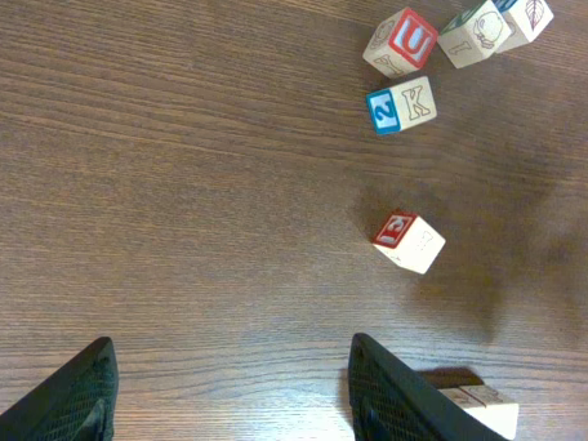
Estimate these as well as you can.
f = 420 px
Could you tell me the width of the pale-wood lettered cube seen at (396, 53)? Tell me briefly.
Something like 4 centimetres.
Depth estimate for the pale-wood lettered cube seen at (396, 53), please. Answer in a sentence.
The depth is 28 centimetres.
